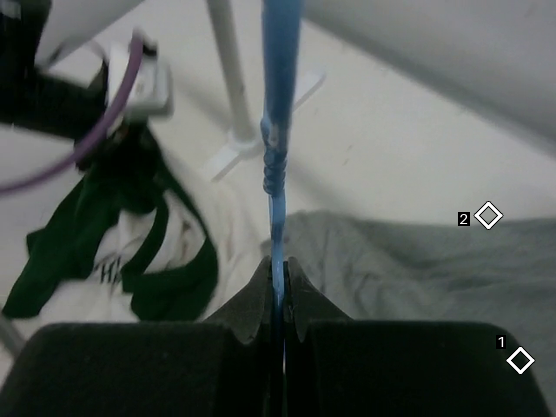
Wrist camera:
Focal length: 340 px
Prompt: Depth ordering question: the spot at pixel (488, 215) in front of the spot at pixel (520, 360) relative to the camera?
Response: No.

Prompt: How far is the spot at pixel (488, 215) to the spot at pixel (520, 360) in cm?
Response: 52.5 cm.

